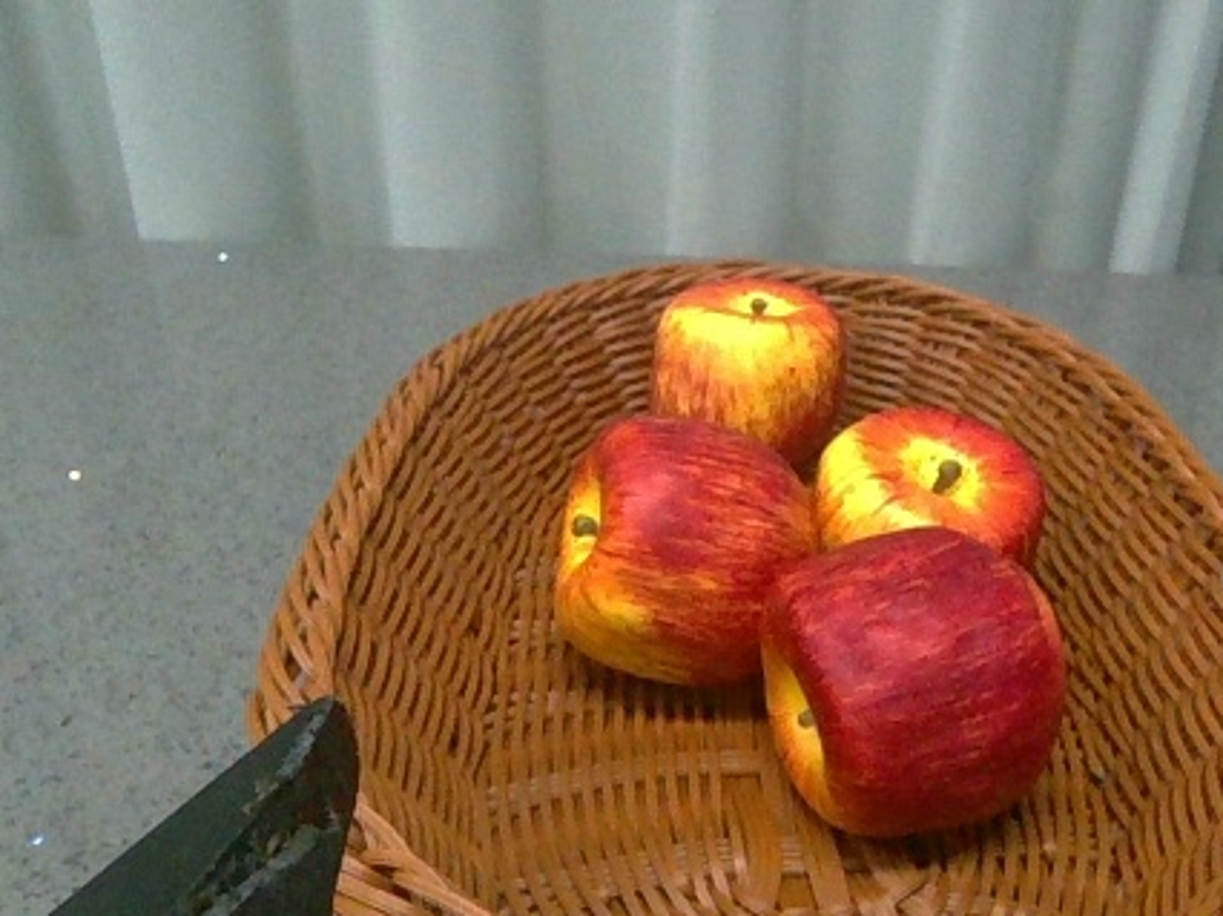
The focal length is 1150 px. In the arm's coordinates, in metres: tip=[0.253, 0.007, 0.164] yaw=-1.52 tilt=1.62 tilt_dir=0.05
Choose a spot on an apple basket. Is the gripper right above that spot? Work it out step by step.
Apple basket: at (460, 604)
Going straight down, the gripper lands: below the image
Gap right in the image ≈ -0.076 m
Gap up in the image ≈ 0.195 m
Image right, in the arm's axes = (cos(yaw), sin(yaw)) = (cos(-1.52), sin(-1.52)) = (0.051, -0.999)
Image up, in the arm's axes = (-sin(yaw), cos(yaw)) = (0.999, 0.051)
Move = gap right × image right + gap up × image up = -0.076 × (0.051, -0.999) + 0.195 × (0.999, 0.051) = (0.191, 0.086) m
New position = tip + move = (0.253, 0.007) + (0.191, 0.086) = (0.444, 0.093) m
Length of the move = √(0.191² + 0.086²) = 0.209 m
Lined up (within 0.02 m)? 0.209 ≥ 0.02, so no
